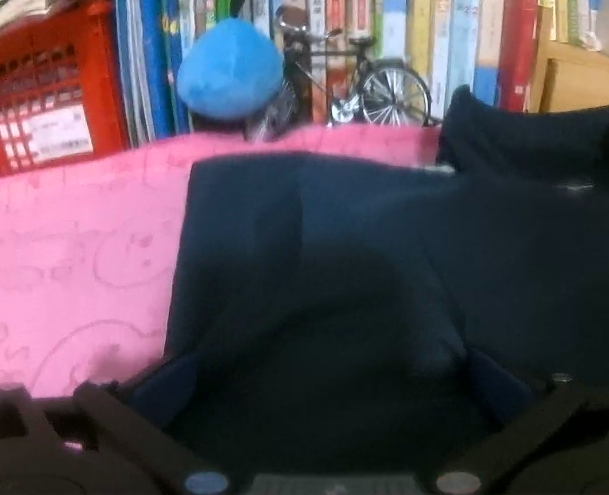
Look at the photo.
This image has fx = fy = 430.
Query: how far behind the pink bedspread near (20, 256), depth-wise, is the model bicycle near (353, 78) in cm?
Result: Around 11.9 centimeters
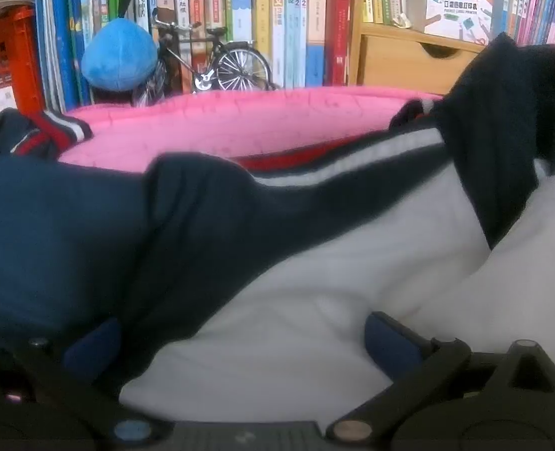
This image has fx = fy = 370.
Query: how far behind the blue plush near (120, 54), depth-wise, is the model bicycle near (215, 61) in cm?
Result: Around 8.6 centimeters
